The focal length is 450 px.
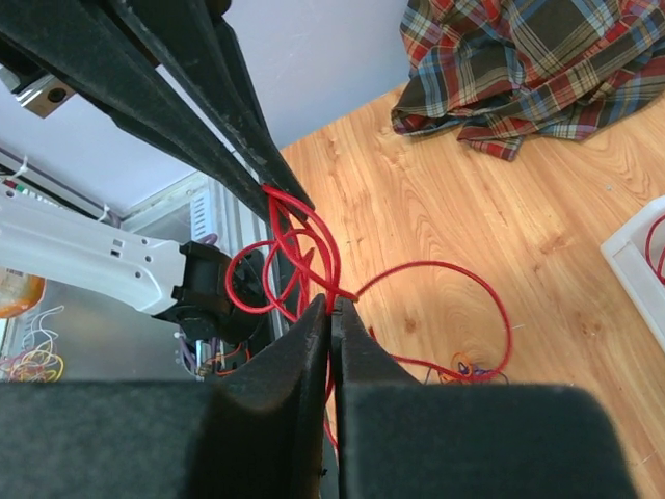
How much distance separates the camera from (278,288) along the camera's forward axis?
23.06 inches

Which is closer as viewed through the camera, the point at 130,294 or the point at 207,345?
the point at 130,294

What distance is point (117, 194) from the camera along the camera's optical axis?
77.1 centimetres

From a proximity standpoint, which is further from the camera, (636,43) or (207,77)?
(636,43)

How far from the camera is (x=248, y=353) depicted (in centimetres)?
54.8

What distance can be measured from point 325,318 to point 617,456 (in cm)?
9.3

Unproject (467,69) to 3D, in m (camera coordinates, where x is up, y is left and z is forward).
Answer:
(0.220, -0.164, 0.534)

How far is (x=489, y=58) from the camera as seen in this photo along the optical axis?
513 mm

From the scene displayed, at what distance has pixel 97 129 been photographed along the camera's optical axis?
26.07 inches

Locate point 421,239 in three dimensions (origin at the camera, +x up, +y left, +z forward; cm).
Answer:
(1.2, -10.4, 51.7)

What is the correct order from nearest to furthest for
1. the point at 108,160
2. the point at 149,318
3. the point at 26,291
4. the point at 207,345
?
the point at 207,345, the point at 149,318, the point at 108,160, the point at 26,291

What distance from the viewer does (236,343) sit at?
54.2 cm

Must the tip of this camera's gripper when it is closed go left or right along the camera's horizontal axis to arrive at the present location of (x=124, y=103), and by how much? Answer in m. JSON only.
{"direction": "left", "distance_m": 0.051}

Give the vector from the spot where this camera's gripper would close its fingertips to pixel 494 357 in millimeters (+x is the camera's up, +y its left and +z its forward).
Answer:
(-85, -156, 275)

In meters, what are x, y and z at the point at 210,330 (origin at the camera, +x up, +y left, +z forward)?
(-0.085, 0.128, 0.475)

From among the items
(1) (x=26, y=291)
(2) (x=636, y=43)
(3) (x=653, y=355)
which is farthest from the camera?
(1) (x=26, y=291)

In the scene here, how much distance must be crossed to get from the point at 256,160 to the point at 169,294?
33.7 cm

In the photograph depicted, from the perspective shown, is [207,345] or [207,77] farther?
[207,345]

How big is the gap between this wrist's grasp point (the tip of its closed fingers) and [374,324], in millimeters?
358

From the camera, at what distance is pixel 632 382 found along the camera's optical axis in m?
0.36

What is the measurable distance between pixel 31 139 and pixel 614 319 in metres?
0.77

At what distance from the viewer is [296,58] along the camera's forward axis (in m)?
0.62

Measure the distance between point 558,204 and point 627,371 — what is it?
0.18 metres

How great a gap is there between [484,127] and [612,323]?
0.864 feet

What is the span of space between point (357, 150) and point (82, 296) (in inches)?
20.28

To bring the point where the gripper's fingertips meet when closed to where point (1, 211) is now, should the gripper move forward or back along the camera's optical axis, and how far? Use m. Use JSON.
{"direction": "forward", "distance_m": 0.197}

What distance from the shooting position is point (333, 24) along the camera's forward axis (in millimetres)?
591
